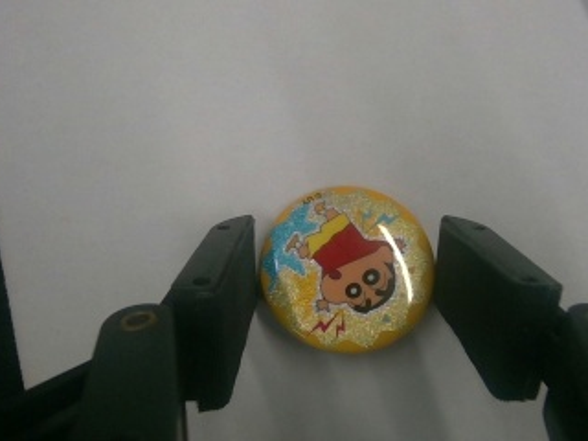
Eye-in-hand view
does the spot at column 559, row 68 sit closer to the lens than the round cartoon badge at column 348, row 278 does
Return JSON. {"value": false}
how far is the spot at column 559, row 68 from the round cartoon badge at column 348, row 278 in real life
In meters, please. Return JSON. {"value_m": 0.094}
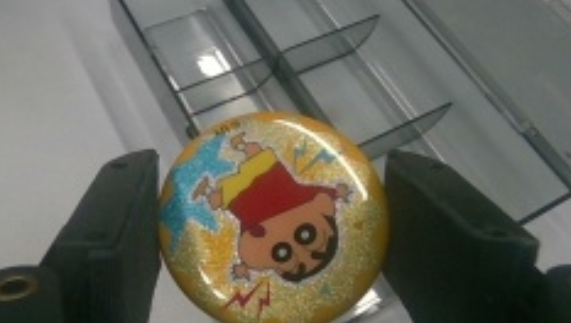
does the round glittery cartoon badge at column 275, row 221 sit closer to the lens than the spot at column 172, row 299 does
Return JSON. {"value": true}
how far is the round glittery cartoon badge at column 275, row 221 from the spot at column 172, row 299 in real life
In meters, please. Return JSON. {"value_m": 0.145}
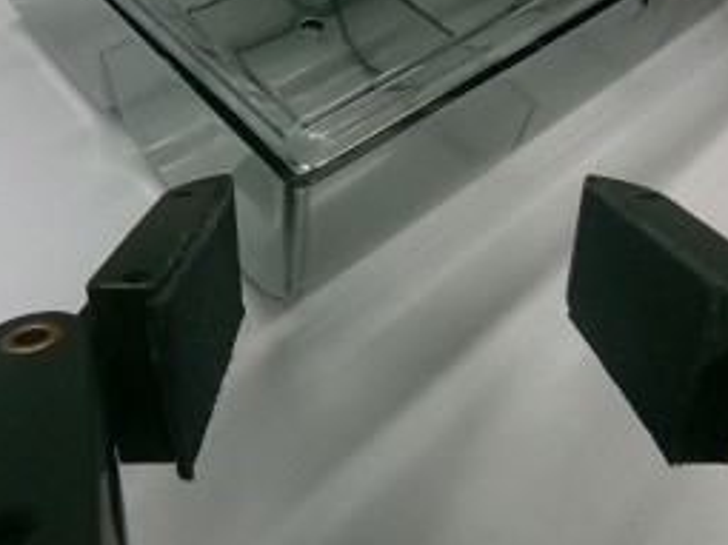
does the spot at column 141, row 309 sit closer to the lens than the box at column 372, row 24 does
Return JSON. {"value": true}
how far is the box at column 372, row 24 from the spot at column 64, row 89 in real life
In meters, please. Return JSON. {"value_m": 0.081}
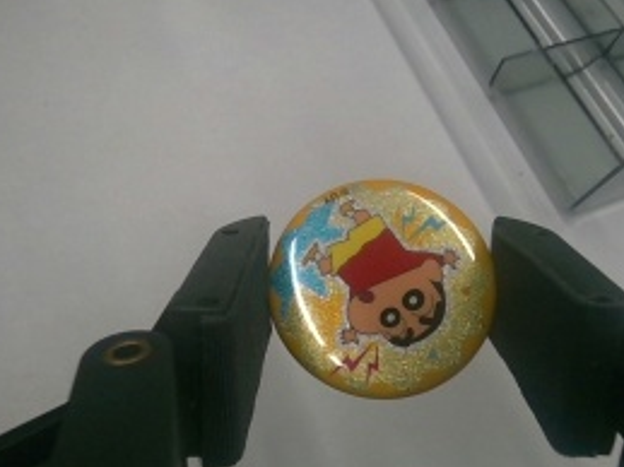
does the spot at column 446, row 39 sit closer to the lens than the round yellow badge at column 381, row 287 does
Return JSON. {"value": false}
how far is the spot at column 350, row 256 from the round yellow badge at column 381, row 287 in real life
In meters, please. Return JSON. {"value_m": 0.007}
